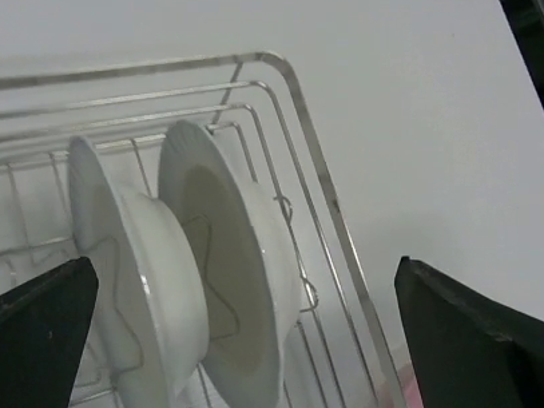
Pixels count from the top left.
> If the camera pans right, does the white plate located at (150, 321) leave the frame later or earlier than whatever is at the centre right now?
earlier
> For a person standing where the camera is and facing the same way, which hand, left or right, is farther from the white plate located at (150, 321)?
right
